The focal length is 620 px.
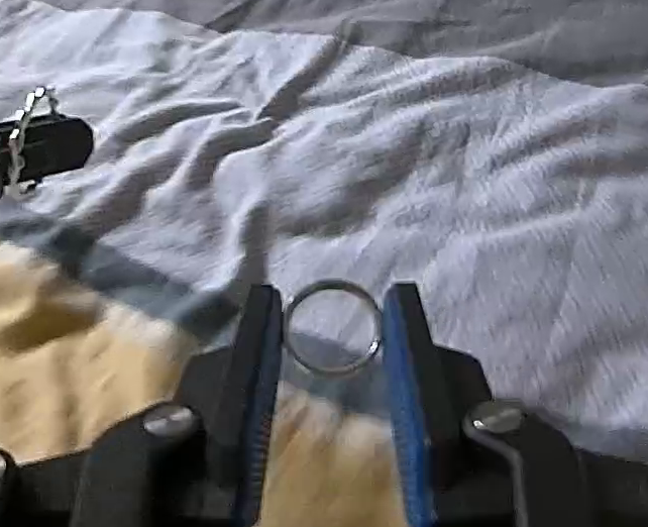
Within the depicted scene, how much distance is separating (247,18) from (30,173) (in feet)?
0.82

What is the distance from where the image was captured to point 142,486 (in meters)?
0.07

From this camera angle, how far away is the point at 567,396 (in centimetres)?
21.2

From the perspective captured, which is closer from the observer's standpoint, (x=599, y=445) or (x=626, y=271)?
(x=599, y=445)

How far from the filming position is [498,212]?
0.868 feet

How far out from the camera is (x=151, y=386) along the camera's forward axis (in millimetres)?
249

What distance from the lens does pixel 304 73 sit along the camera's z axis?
34.3 cm

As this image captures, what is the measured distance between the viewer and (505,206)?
265 millimetres

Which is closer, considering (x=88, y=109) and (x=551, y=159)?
(x=551, y=159)

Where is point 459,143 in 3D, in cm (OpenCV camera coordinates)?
(6.6, -5.7, 29.0)

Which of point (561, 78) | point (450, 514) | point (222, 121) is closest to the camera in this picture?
point (450, 514)

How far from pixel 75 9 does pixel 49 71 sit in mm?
84

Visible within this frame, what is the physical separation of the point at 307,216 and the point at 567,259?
0.12 metres

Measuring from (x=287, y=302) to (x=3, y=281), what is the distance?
155 millimetres

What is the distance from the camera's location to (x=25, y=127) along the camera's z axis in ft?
0.61

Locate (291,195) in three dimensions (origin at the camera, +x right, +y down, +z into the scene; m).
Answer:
(-0.016, -0.032, 0.294)

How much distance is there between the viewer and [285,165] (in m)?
0.30
